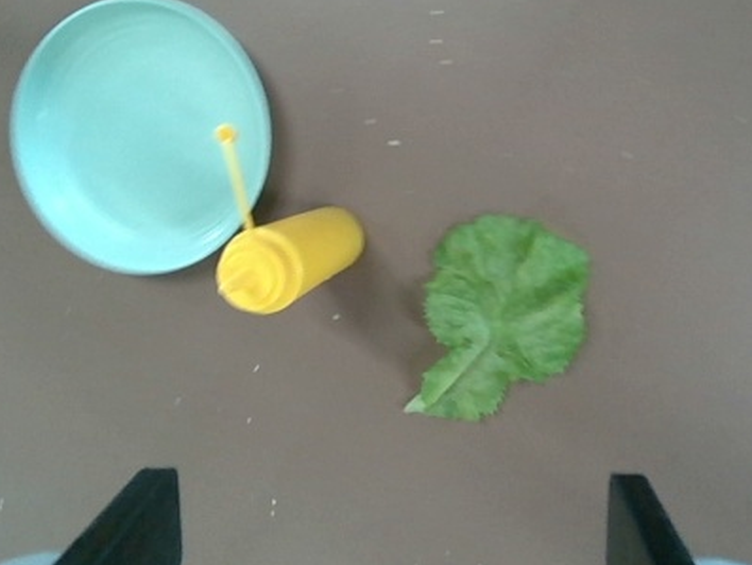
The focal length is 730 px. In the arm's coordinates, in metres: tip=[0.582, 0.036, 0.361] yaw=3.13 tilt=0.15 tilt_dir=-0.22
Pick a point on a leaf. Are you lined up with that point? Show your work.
Leaf: pixel (509, 286)
Going straight down, the gripper lands at: (502, 266)
Error right in the picture ≈ 0.005 m
Error up in the picture ≈ -0.014 m
Picture right, in the arm's axes = (cos(yaw), sin(yaw)) = (cos(3.13), sin(3.13)) = (-1.000, 0.012)
Picture up, in the arm's axes = (-sin(yaw), cos(yaw)) = (-0.012, -1.000)
Move = error right · picture right + error up · picture up = 0.005 · (-1.000, 0.012) + (-0.014) · (-0.012, -1.000) = (-0.005, 0.014) m
Target = tip + move = (0.582, 0.036) + (-0.005, 0.014) = (0.577, 0.050) m
Distance to move = √((-0.005)² + 0.014²) = 0.015 m
Lined up (within 0.02 m)? 0.015 < 0.02, so yes
